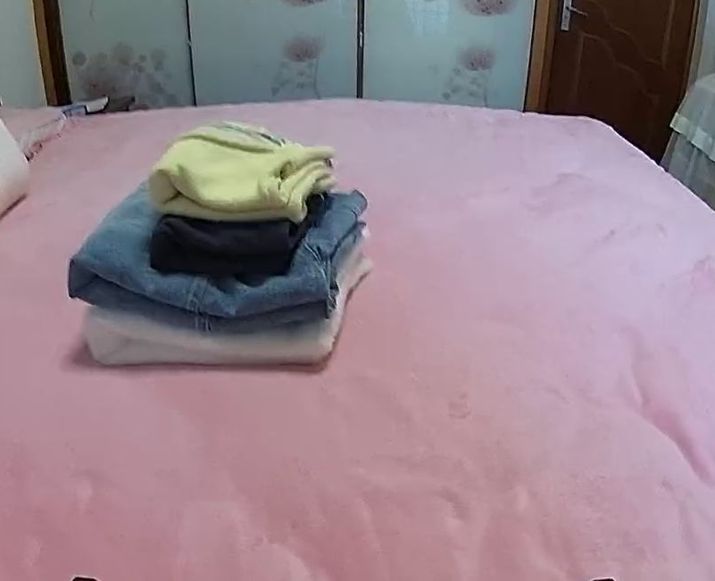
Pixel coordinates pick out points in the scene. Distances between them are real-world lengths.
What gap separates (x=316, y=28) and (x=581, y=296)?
71.06 inches

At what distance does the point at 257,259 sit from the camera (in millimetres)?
499

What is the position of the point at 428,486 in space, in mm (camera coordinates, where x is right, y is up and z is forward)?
(56, -148, 397)

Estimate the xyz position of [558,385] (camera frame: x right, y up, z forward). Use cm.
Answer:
(19.6, -8.5, 50.5)

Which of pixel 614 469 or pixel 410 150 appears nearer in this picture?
pixel 614 469

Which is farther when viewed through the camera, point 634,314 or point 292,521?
point 634,314

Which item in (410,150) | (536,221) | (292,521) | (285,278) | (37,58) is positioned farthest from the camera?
(37,58)

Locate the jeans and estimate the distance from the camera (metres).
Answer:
(195,286), 0.495 metres

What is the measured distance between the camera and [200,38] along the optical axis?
6.741 feet

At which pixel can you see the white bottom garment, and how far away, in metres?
[205, 346], 0.510 metres

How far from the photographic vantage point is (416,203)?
2.893 ft

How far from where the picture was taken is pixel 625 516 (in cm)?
37.1

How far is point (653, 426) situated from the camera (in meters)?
0.46

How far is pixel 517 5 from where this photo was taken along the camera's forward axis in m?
1.96

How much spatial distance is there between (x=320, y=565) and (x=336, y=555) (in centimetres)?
1.4

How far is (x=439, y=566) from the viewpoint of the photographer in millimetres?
336

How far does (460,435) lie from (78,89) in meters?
2.41

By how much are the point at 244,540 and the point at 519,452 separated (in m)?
0.23

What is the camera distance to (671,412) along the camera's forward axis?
47.8cm
